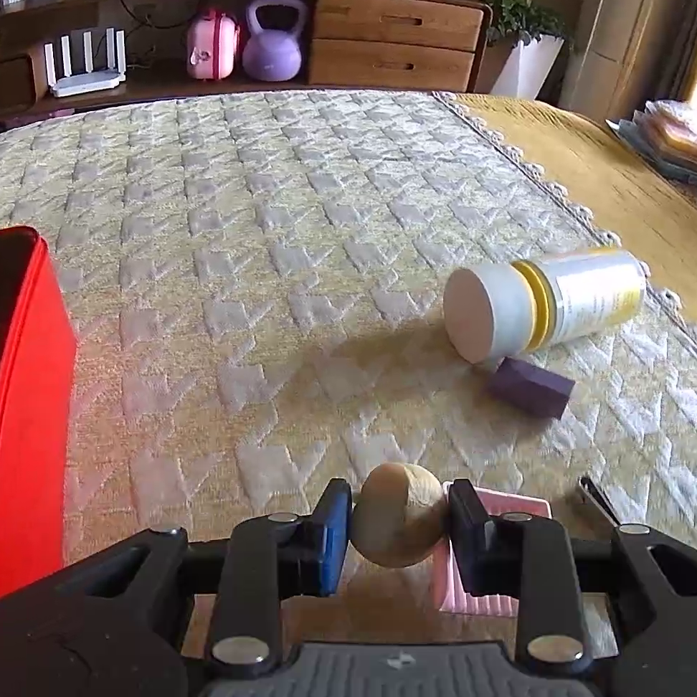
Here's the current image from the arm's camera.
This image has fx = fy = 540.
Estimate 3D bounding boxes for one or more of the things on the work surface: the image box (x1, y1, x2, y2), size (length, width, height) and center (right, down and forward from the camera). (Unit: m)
- purple block: [487, 357, 575, 419]; [0.036, 0.017, 0.018]; [0.082, 0.019, 0.232] m

